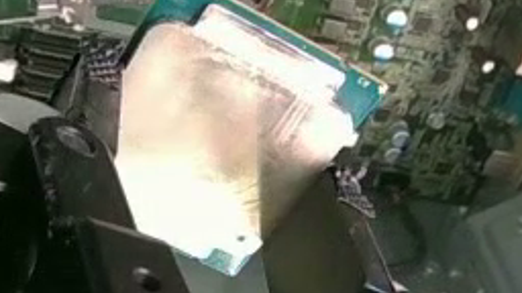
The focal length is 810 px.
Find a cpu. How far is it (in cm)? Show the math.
Location: (231, 151)
Opposite edges: (121, 75), (306, 180)
Apparent size = √((306 − 121)² + (180 − 75)²) = 213 px
True size ≈ 3.8 cm
Depth = focal length × true size / apparent size = 810 × 3.8 / 213 = 14.5 cm
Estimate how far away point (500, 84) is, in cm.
34.3
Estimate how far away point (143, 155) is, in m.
0.14
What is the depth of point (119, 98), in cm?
13.8
